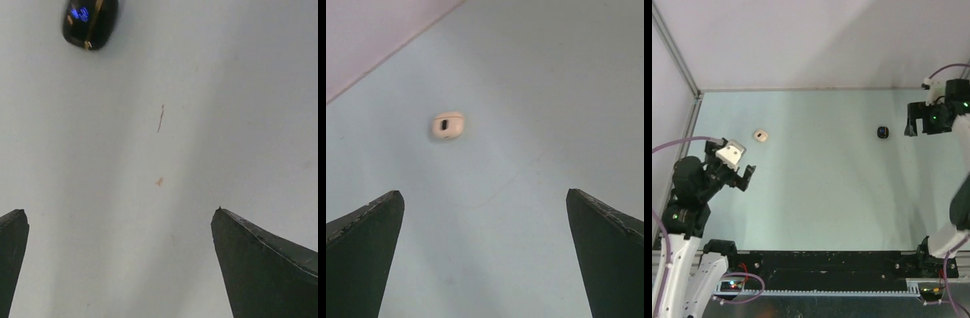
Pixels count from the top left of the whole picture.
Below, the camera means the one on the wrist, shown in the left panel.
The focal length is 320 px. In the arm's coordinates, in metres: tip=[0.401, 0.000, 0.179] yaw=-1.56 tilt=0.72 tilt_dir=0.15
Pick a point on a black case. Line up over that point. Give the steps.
Black case: pixel (90, 22)
Where the gripper would land: (142, 166)
Gap right in the image ≈ -0.045 m
Gap up in the image ≈ 0.129 m
Image right, in the arm's axes = (cos(yaw), sin(yaw)) = (cos(-1.56), sin(-1.56)) = (0.011, -1.000)
Image up, in the arm's axes = (-sin(yaw), cos(yaw)) = (1.000, 0.011)
Move = gap right × image right + gap up × image up = -0.045 × (0.011, -1.000) + 0.129 × (1.000, 0.011) = (0.129, 0.046) m
New position = tip + move = (0.401, 0.000) + (0.129, 0.046) = (0.530, 0.046) m
Length of the move = √(0.129² + 0.046²) = 0.137 m
Lined up before moving (within 0.02 m)? 0.137 ≥ 0.02, so no
